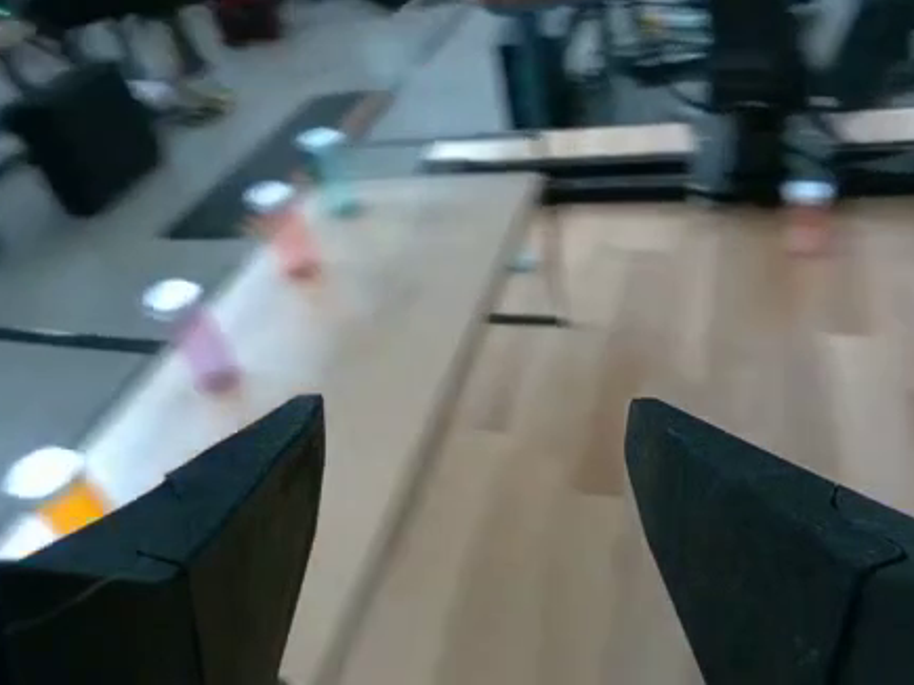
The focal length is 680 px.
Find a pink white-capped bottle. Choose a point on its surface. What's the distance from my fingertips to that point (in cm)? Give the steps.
Where the fingertips would meet: at (490, 431), depth ~ 11.0 cm
Pink white-capped bottle: at (173, 299), depth ~ 36.8 cm
Forward = object depth - fingertip depth = 36.8 - 11.0 = 25.8 cm
Right of the fingertips ~ -14.8 cm
Down from the fingertips ~ -2.6 cm
Distance = sqrt(forward**2 + right**2 + down**2) = sqrt(25.8**2 + (-14.8)**2 + (-2.6)**2) = 29.9 cm
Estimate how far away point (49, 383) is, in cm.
214.0
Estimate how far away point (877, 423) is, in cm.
44.4
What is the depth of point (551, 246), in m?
0.692
